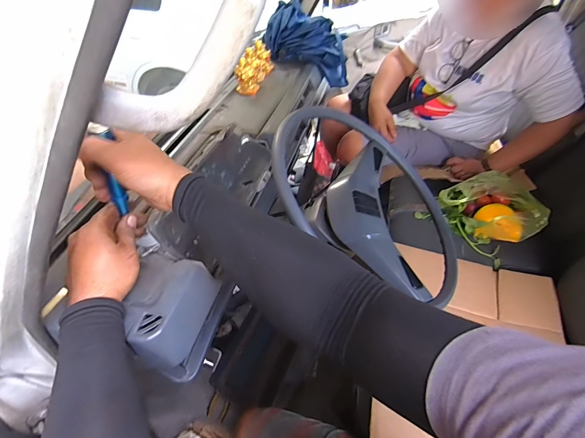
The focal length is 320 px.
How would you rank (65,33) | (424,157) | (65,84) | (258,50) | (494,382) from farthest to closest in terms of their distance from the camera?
(424,157), (258,50), (494,382), (65,84), (65,33)

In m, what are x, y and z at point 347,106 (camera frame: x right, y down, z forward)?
(0.223, -0.457, 1.301)

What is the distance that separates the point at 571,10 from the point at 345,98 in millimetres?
881

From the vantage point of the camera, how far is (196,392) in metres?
0.953

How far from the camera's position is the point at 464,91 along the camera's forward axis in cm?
103.2

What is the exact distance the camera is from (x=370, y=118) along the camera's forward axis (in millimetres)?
1129

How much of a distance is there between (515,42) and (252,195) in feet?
2.882

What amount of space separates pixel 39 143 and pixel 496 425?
0.330 m

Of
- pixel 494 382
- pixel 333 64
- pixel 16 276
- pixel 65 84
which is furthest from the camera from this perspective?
pixel 333 64

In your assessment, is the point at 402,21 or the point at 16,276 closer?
the point at 16,276

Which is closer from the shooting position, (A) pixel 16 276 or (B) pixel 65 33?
(B) pixel 65 33

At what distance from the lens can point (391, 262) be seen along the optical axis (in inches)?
19.54

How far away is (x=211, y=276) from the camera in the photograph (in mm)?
472

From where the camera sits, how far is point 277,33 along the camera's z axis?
105.5 cm

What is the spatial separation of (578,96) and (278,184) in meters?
0.990

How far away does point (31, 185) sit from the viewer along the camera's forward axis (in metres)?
0.223

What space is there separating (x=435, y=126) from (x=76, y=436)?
1.230m

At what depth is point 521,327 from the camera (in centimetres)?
73.3

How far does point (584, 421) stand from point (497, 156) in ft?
4.064

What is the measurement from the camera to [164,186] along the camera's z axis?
368mm

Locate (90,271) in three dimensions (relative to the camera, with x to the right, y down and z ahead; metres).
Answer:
(-0.235, 0.061, 0.372)

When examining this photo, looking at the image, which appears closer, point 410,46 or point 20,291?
point 20,291

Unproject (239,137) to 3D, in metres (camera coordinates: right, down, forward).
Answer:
(-0.119, -0.183, 0.717)
